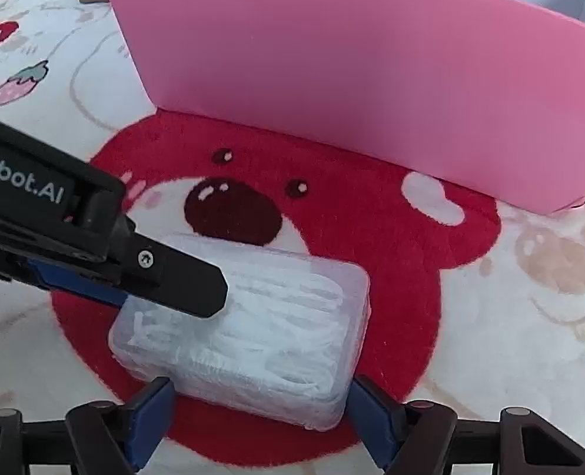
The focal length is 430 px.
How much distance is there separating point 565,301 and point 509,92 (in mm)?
96

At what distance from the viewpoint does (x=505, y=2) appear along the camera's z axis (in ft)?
0.445

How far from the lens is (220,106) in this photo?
259 mm

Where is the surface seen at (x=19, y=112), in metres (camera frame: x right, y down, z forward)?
(-0.227, -0.113, 0.310)

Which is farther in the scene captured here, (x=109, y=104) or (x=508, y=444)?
(x=109, y=104)

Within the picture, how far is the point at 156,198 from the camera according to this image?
22.5cm

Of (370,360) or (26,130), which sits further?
(26,130)

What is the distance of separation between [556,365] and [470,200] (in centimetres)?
9.6

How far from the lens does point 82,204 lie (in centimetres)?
8.3

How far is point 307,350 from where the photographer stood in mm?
120

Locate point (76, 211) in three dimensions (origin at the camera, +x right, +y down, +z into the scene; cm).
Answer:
(-4.4, -0.6, 8.3)

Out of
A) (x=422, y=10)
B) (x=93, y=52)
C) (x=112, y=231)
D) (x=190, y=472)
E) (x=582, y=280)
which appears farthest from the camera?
(x=93, y=52)

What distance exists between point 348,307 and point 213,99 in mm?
177

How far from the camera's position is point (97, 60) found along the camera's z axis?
1.159 ft

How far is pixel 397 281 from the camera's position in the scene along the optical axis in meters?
0.185

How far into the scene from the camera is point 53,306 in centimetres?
18.1

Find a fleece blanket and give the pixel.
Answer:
(558, 321)

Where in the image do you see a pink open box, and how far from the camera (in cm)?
(381, 74), 19.2 cm

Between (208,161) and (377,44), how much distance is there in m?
0.113
